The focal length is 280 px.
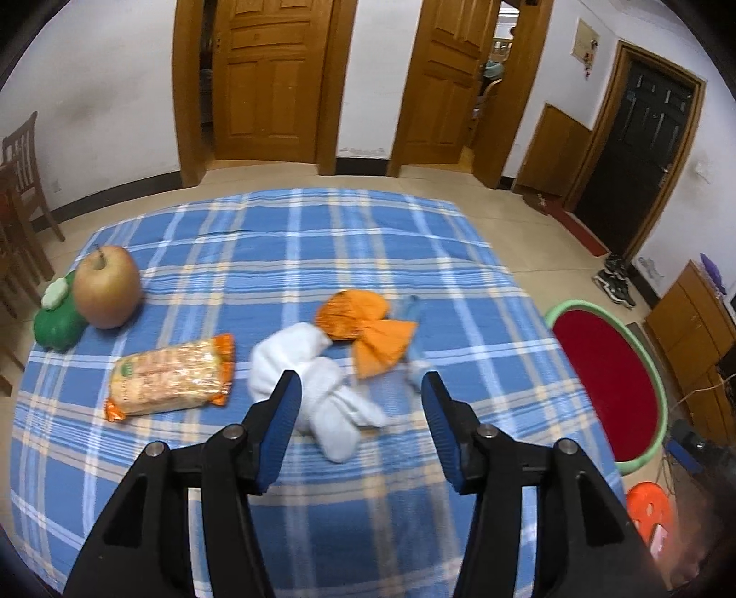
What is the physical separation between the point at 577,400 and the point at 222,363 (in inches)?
11.42

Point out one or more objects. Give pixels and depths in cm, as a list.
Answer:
- crumpled white tissue (318,382): 14.0 cm

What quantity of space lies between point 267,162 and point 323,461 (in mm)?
2015

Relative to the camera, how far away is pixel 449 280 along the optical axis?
270 millimetres

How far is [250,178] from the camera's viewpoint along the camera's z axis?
5.063 feet

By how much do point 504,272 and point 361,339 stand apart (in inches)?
7.95

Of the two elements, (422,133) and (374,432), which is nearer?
(374,432)

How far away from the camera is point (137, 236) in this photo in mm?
252

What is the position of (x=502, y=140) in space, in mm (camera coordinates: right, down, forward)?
(1070, -1272, 1738)

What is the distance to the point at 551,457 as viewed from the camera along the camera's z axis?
2.44 inches

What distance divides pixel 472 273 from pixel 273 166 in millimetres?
1815

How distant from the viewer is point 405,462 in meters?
0.15

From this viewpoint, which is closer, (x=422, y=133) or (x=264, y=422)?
(x=264, y=422)

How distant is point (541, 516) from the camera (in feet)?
0.17

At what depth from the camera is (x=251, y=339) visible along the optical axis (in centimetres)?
19.5

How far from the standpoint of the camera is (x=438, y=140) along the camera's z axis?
196.8 centimetres

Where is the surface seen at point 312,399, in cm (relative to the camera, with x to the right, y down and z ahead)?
(-2.7, 4.8, 13.6)

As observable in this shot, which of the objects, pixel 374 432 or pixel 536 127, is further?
pixel 536 127
